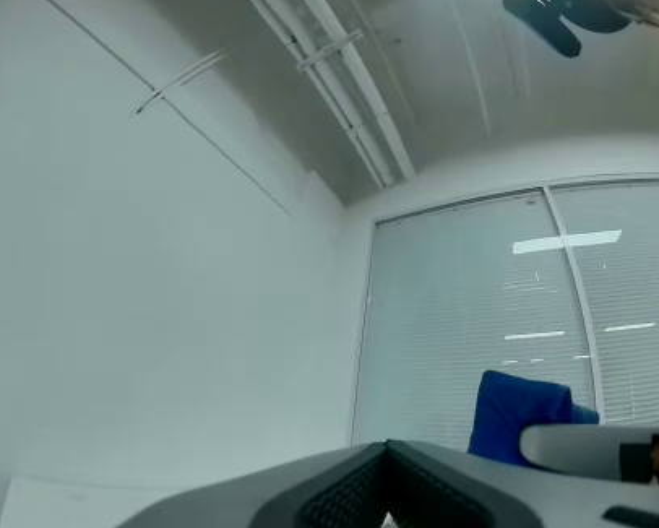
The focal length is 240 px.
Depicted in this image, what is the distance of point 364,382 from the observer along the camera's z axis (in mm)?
1082

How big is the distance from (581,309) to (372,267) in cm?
109.0

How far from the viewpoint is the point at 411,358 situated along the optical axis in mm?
1004

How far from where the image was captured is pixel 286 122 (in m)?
1.498

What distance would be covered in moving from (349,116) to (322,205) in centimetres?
55.9

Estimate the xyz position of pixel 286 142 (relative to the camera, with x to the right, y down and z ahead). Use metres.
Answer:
(-0.269, -0.720, 1.471)

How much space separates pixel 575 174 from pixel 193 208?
1859 millimetres

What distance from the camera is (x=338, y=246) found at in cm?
167.9

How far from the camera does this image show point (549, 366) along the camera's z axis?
0.633 meters

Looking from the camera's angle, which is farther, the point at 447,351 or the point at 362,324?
the point at 362,324

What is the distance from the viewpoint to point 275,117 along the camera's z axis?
1.423 m

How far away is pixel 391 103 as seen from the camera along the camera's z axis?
1.702 metres

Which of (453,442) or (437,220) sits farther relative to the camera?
(437,220)

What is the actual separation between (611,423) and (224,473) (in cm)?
148.3

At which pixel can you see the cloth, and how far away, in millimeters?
(516,413), 90 millimeters

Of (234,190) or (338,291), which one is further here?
(338,291)

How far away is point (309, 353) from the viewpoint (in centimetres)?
126.8

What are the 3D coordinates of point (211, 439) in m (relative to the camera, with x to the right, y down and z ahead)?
(-0.474, 0.611, 0.755)
